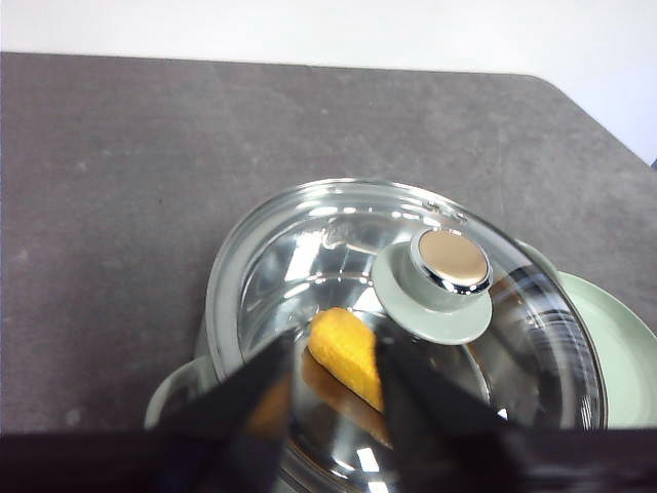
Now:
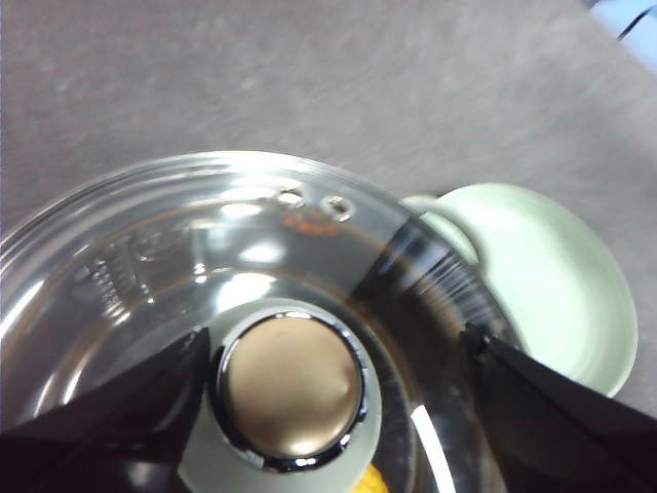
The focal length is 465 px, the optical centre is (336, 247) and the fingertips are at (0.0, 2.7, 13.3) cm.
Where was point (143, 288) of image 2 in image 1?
[317, 269]
